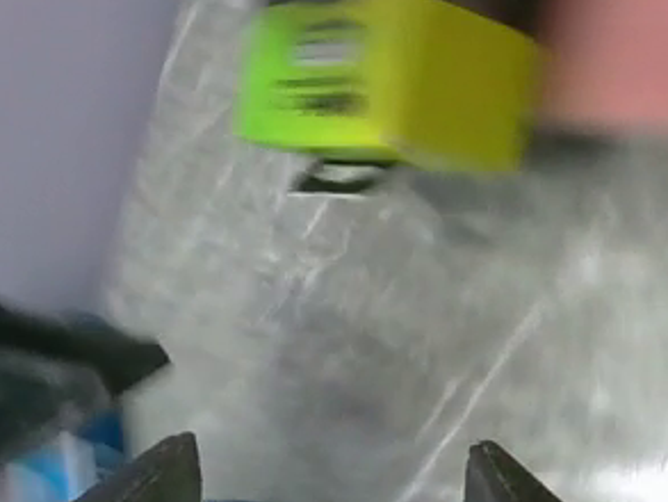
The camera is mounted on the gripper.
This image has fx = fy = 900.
Operator: Judging from the image, how far is the surface at x=502, y=436 from the surface at x=584, y=332?
Robot: 5.2 cm
Operator: Judging from the image, how far is the surface at x=35, y=249 from the surface at x=345, y=206?
Robot: 30.3 cm
Operator: Judging from the image, how far is the surface at x=149, y=327 from the surface at x=99, y=190?
Robot: 12.0 cm
Operator: What's the range from the camera to the surface at x=345, y=206?
Robot: 43.7 cm
Operator: Of the surface at x=584, y=332 and the surface at x=99, y=190, is the latter farther from the camera? Return a boolean.
Robot: True
Operator: How far away from the viewer does the surface at x=35, y=249 sit?
Robot: 64.7 cm
